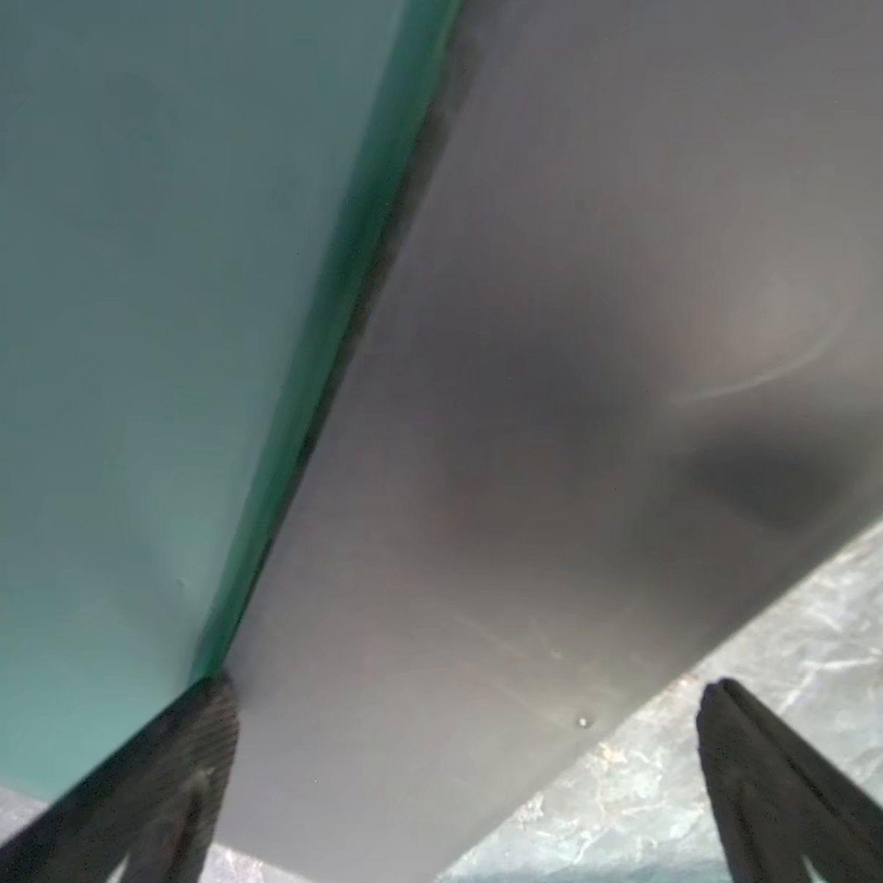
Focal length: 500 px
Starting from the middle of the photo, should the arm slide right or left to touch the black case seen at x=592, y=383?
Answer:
Right
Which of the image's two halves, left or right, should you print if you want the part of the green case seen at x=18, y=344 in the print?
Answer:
Left
